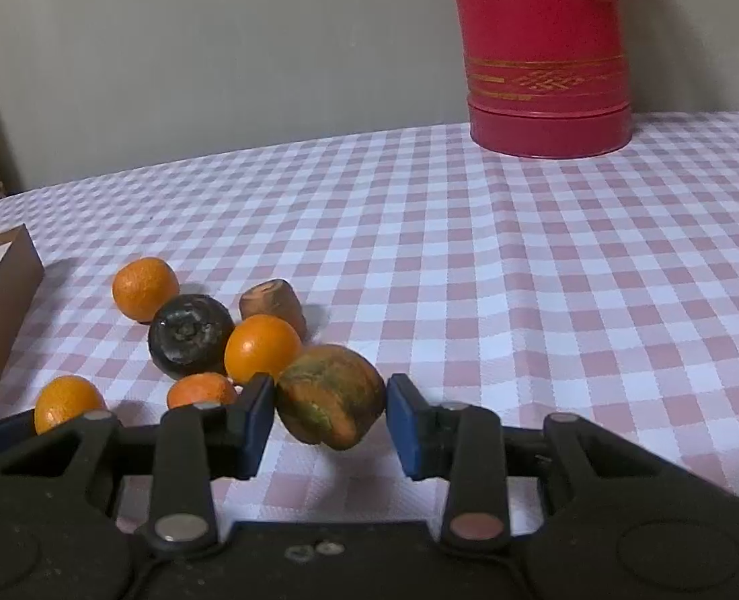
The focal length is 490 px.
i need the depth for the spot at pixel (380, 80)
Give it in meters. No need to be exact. It's 0.49 m away.
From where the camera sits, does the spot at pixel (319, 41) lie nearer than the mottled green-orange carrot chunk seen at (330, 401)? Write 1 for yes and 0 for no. 0
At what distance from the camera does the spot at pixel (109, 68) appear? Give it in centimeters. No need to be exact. Maybe 52 cm.
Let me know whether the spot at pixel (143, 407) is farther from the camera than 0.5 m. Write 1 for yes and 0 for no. 0
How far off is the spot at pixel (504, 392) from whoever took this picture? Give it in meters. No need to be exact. Roughly 0.19 m.
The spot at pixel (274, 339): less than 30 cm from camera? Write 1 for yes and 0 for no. 1
